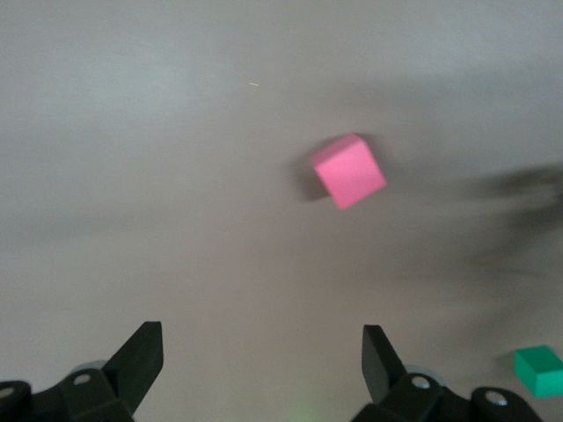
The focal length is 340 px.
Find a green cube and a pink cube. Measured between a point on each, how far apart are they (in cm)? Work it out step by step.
Green cube: at (538, 367), depth ≈ 51.8 cm
Pink cube: at (348, 171), depth ≈ 38.0 cm
Offset in the image plane ≈ 42.5 cm
Depth offset = 51.8 − 38.0 = 13.8 cm
Total distance = √(offset in the image plane² + depth offset²) = √(42.5² + 13.8²) = 44.7 cm
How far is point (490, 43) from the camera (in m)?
0.39
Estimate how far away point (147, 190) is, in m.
0.45
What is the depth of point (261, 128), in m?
0.42
